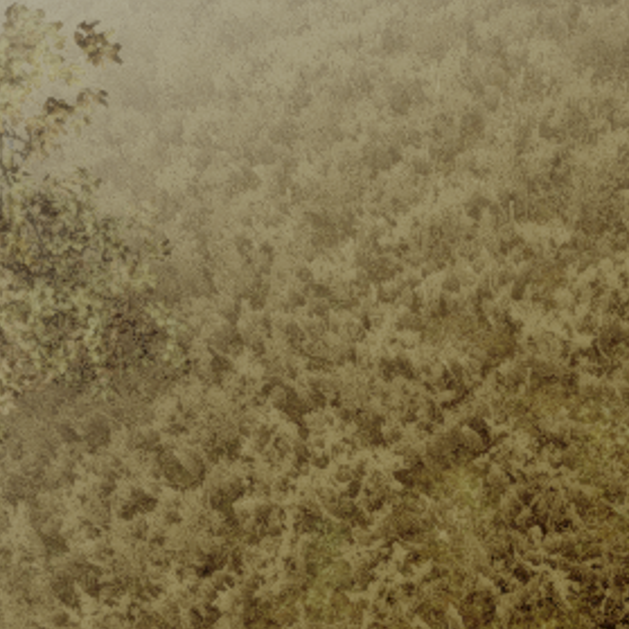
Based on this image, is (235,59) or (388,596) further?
(235,59)

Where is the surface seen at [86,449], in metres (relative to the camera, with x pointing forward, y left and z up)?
(6.99, 2.31, -1.37)

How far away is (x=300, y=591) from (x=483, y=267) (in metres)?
3.27

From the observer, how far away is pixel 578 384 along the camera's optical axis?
5890mm

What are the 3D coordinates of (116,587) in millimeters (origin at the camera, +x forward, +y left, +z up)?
(5625, 1667, -2287)

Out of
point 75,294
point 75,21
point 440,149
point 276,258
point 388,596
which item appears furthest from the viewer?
point 75,21

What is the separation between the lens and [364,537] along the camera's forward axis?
16.9 feet

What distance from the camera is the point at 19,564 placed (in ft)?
20.6

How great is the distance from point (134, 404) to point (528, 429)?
3735 mm

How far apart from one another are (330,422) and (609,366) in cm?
224

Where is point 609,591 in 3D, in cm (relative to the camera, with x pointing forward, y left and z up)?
(432, -179, -170)

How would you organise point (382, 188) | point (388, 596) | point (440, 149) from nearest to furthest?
1. point (388, 596)
2. point (382, 188)
3. point (440, 149)

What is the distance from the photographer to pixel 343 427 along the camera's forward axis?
620 centimetres

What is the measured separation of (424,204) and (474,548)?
366 centimetres

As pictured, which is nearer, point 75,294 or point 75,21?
point 75,294

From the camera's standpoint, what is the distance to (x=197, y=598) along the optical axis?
17.1 feet

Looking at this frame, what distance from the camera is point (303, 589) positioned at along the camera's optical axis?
5335mm

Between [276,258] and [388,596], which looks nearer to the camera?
[388,596]

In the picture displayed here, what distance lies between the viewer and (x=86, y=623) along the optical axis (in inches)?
198

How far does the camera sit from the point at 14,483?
6859 millimetres

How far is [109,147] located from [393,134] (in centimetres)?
400

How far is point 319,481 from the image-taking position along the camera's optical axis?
5.53m

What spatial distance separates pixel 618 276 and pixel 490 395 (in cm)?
161
